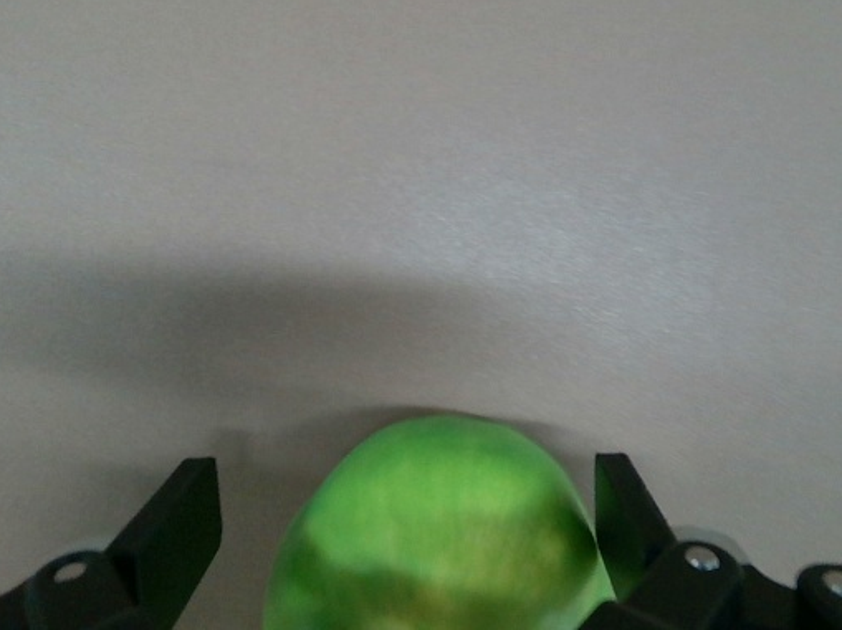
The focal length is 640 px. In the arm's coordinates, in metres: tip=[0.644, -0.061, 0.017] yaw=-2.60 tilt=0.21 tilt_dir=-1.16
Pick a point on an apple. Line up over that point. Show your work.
Apple: at (450, 523)
Spot straight below the gripper: (406, 468)
Error right in the image ≈ 0.011 m
Error up in the image ≈ -0.007 m
Image right, in the arm's axes = (cos(yaw), sin(yaw)) = (cos(-2.60), sin(-2.60)) = (-0.857, -0.516)
Image up, in the arm's axes = (-sin(yaw), cos(yaw)) = (0.516, -0.857)
Move = error right * image right + error up * image up = 0.011 * (-0.857, -0.516) + (-0.007) * (0.516, -0.857) = (-0.013, 0.000) m
New position = tip + move = (0.644, -0.061) + (-0.013, 0.000) = (0.631, -0.061) m
Length of the move = sqrt((-0.013)^2 + 0.000^2) = 0.013 m
Lined up to begin with (within 0.02 m)? 0.013 < 0.02, so yes
